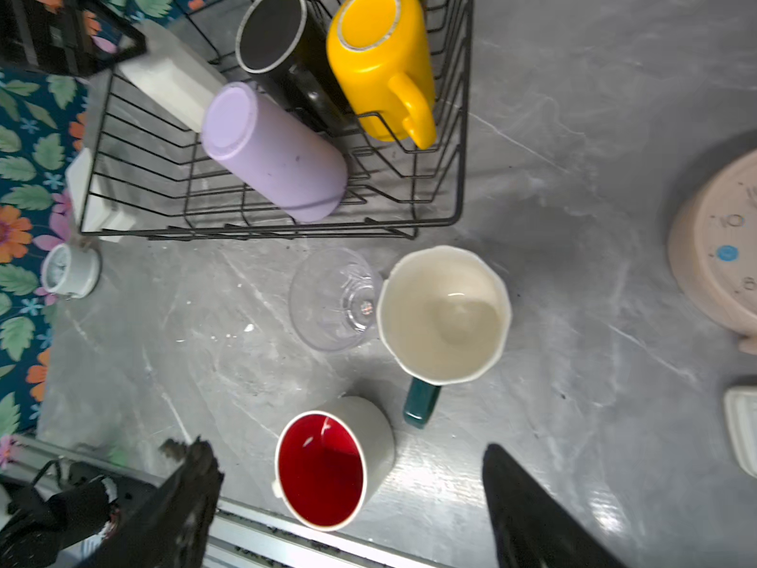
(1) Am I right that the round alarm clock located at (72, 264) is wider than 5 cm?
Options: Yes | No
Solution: Yes
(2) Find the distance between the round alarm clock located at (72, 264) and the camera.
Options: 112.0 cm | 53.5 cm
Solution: 53.5 cm
